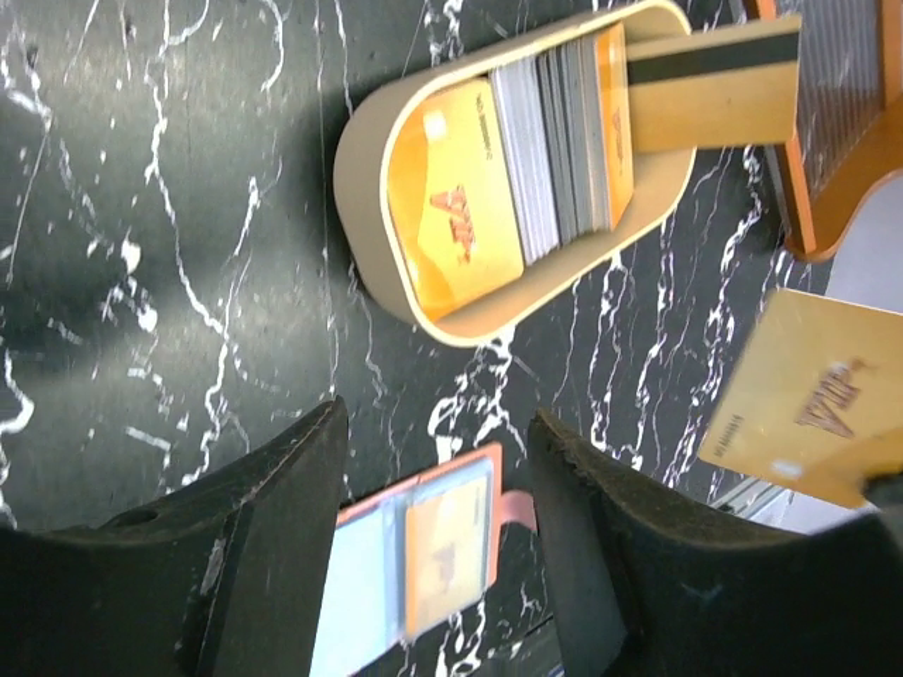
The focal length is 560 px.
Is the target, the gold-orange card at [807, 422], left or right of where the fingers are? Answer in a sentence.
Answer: From the hand's current position, the gold-orange card at [807, 422] is to the right.
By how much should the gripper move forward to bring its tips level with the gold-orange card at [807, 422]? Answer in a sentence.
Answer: The axial distance from the jaws to the gold-orange card at [807, 422] is 0.4 in.
